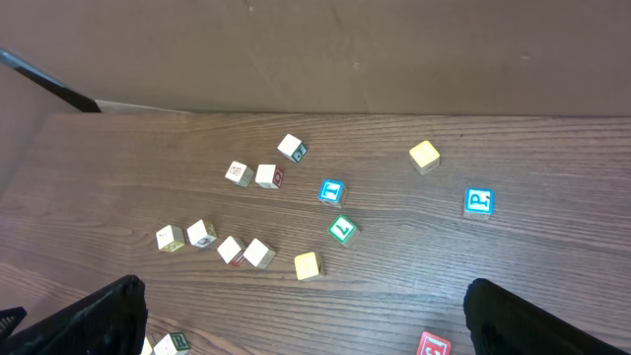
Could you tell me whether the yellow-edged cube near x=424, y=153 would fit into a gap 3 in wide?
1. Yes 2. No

1

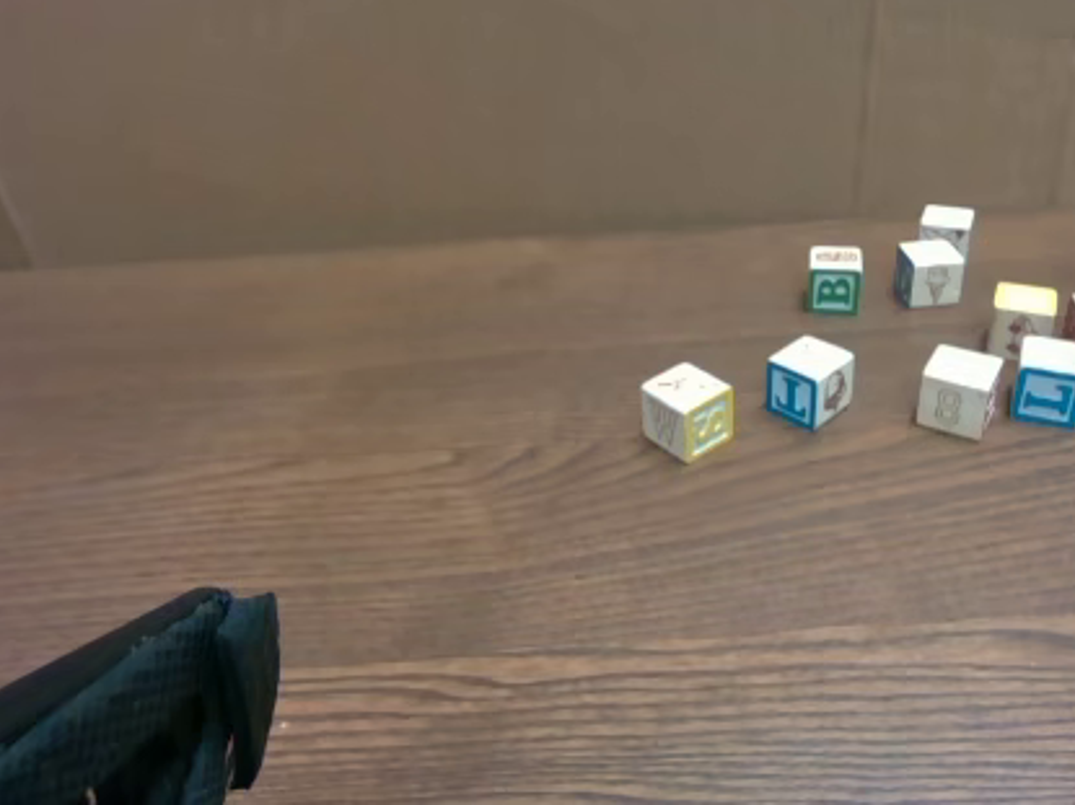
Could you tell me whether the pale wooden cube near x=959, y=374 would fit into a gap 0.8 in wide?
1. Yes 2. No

2

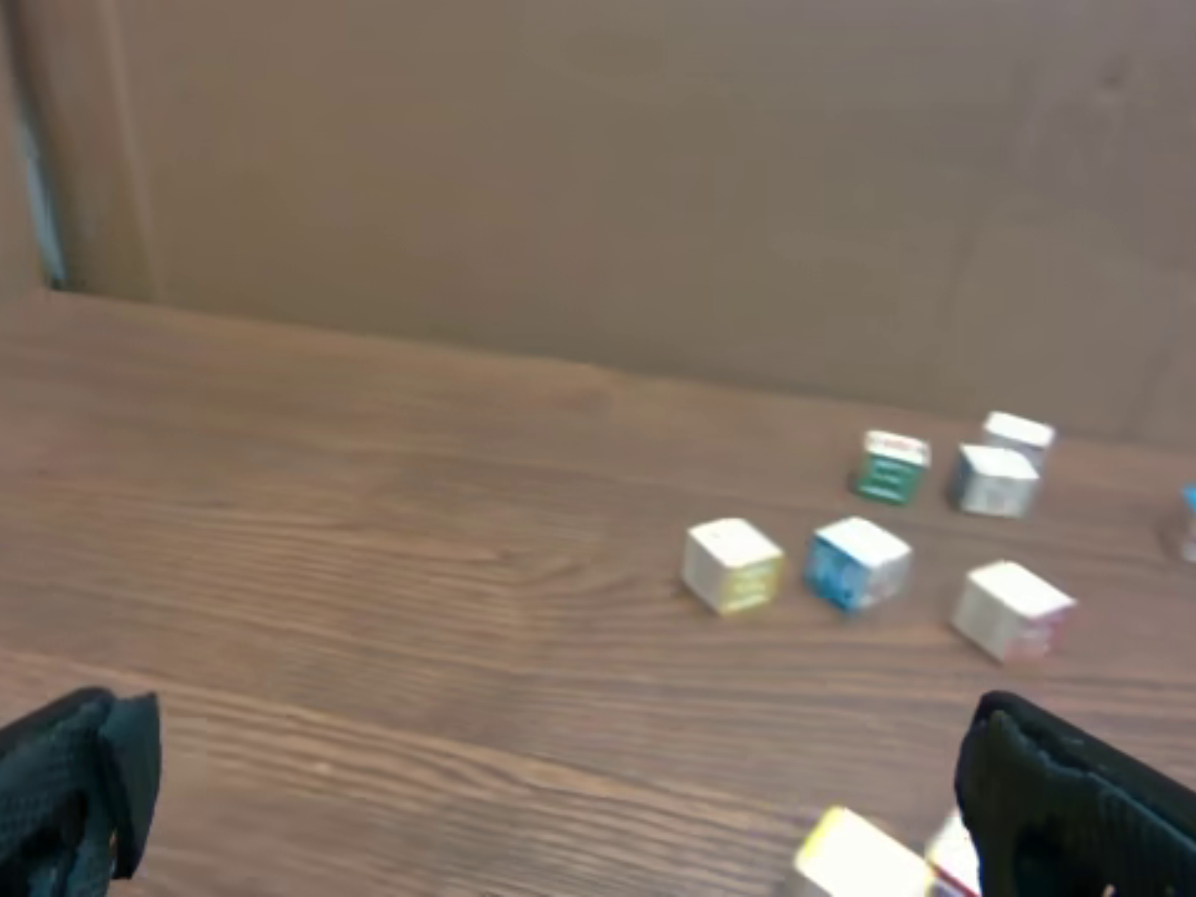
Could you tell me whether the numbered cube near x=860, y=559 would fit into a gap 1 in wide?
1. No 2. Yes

1

